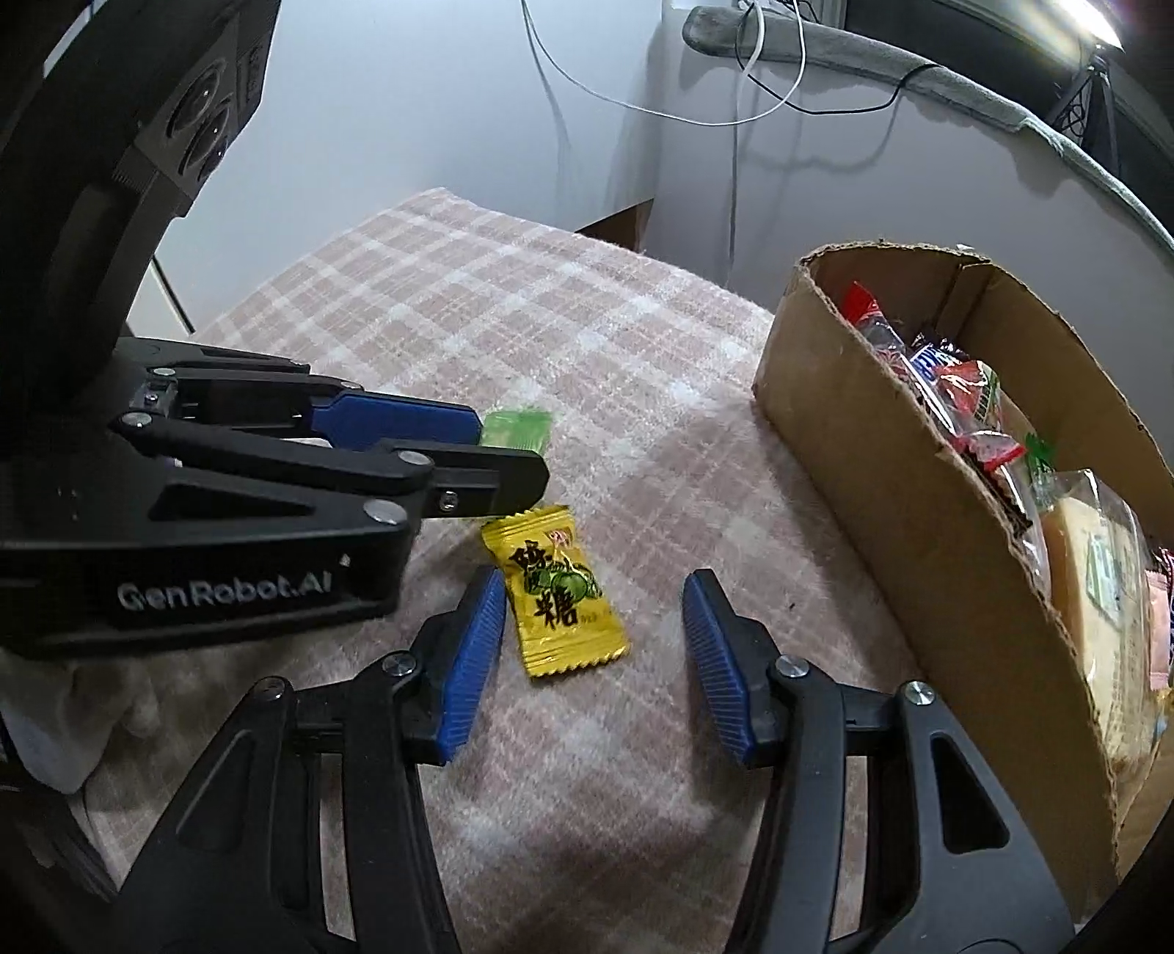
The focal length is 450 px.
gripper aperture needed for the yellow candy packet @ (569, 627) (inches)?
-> 0.9 inches
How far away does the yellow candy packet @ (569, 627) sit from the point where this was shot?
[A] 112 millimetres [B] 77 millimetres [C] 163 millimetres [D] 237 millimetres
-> A
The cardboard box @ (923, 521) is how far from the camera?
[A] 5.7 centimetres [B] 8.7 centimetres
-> B
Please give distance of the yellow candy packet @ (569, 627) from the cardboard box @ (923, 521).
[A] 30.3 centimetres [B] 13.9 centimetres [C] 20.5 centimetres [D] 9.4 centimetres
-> D
